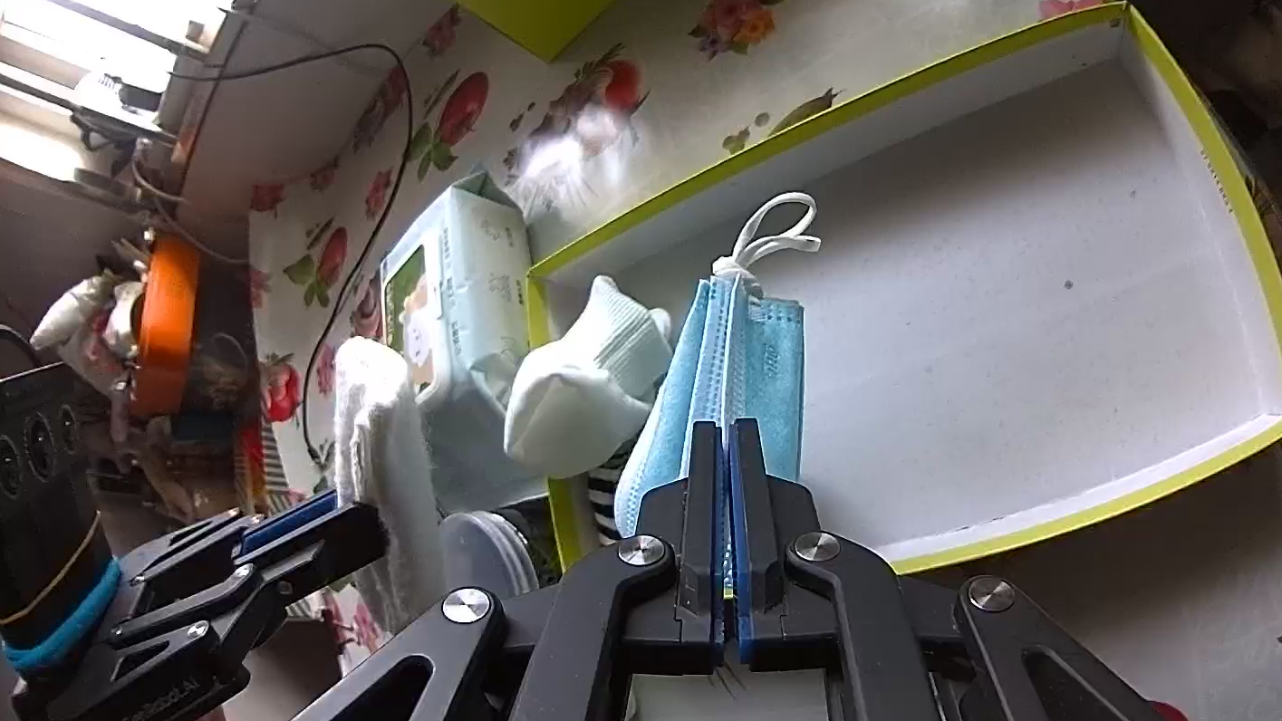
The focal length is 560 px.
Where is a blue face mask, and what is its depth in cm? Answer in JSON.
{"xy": [739, 349], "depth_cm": 14.5}
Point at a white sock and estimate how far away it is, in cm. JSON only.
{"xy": [583, 389], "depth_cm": 19.1}
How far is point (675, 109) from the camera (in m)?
0.278
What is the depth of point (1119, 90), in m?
0.160
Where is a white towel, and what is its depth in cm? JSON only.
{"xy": [381, 459], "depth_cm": 11.8}
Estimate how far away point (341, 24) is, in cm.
40.8
